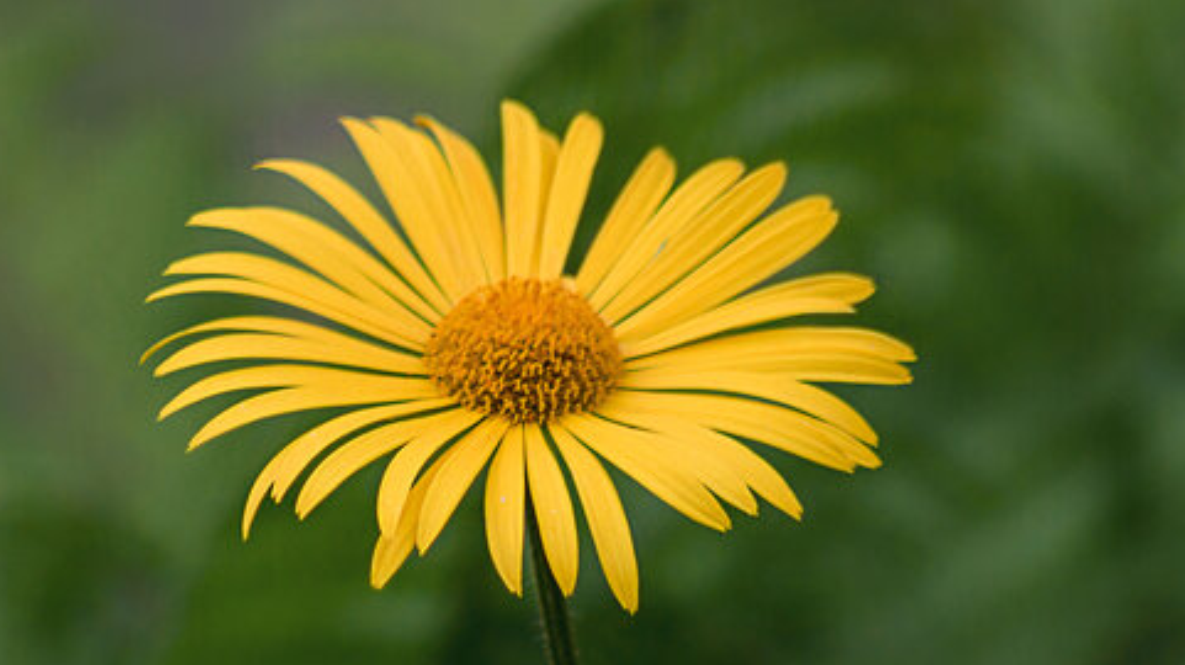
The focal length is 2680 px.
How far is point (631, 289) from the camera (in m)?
0.217
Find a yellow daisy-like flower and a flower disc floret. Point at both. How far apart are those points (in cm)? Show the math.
Yellow daisy-like flower: pixel (533, 341), depth ~ 20.6 cm
Flower disc floret: pixel (523, 353), depth ~ 20.5 cm
Difference across the image ~ 0.1 cm
Depth difference = 20.6 - 20.5 = 0.1 cm
Straight-line distance = sqrt(difference across the image**2 + depth difference**2) = sqrt(0.1**2 + 0.1**2) = 0.1 cm
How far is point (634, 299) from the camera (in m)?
0.217
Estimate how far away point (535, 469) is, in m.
0.197
